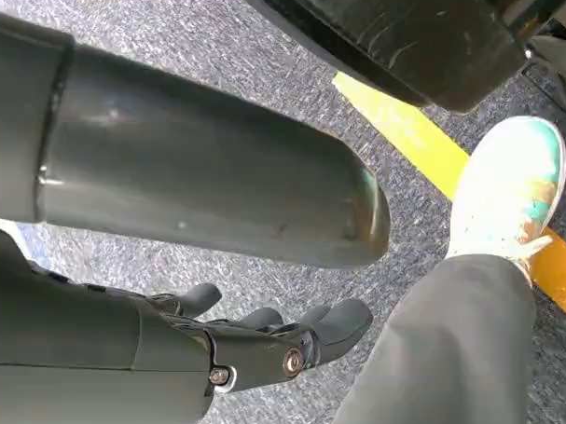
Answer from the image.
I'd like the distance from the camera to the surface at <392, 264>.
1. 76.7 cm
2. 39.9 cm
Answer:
1.
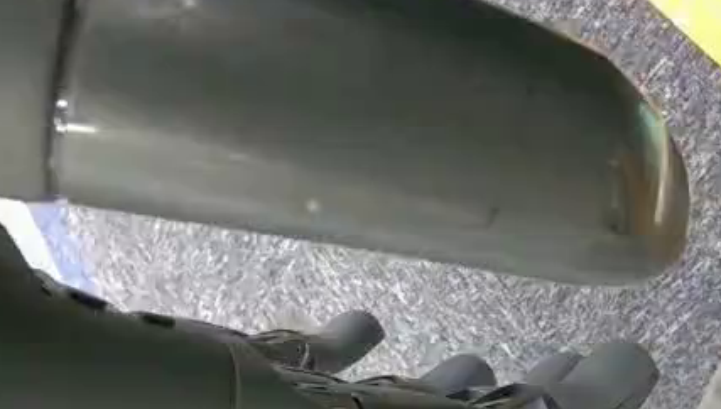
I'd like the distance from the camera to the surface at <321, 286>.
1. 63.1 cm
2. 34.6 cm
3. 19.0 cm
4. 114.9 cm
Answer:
4.
